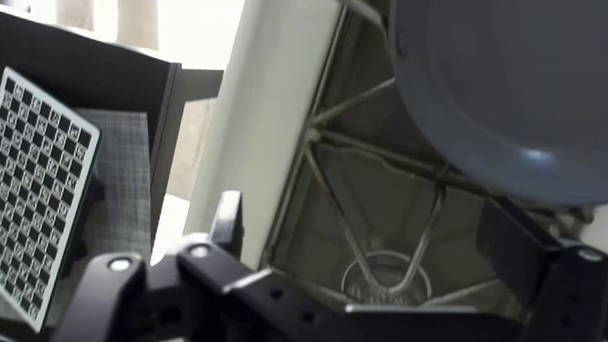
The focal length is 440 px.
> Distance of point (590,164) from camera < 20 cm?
no
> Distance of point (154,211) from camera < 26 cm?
no
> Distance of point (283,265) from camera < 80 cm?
yes
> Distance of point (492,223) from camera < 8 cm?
no
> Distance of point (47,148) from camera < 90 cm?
yes
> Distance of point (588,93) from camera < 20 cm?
no
